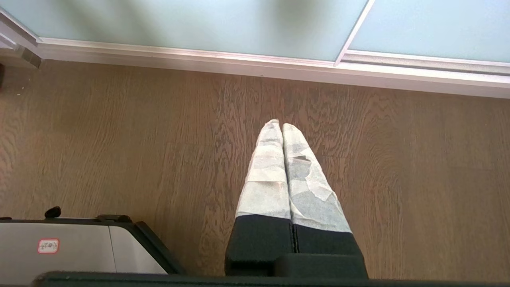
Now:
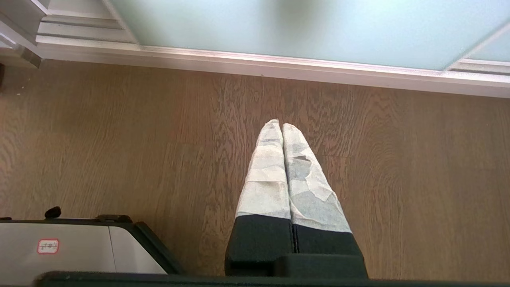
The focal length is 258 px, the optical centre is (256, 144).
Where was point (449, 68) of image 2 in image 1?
[448, 69]
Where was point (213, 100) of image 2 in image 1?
[213, 101]
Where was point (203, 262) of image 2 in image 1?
[203, 262]
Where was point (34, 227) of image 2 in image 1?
[34, 227]
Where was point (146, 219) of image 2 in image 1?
[145, 219]
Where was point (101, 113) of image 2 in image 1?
[101, 113]
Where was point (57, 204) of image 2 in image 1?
[57, 204]
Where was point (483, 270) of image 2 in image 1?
[482, 270]
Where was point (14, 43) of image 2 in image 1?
[14, 43]
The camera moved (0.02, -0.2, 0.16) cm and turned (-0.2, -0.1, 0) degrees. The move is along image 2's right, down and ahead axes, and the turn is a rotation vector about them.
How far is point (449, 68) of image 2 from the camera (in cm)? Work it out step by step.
In image 1: (448, 69)
Lens distortion: small
With the camera's turn undone = (448, 69) rotated by (0.2, 0.1, 0) degrees = (449, 68)
Shift in x = 449 - 449 = 0 px, too small to triangulate
Depth ≈ 65.0 cm
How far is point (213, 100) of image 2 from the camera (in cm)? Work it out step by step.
In image 1: (213, 101)
Lens distortion: small
With the camera's turn undone = (213, 101) rotated by (0.2, 0.1, 0) degrees = (213, 100)
Shift in x = 213 - 213 = 0 px, too small to triangulate
Depth ≈ 72.8 cm
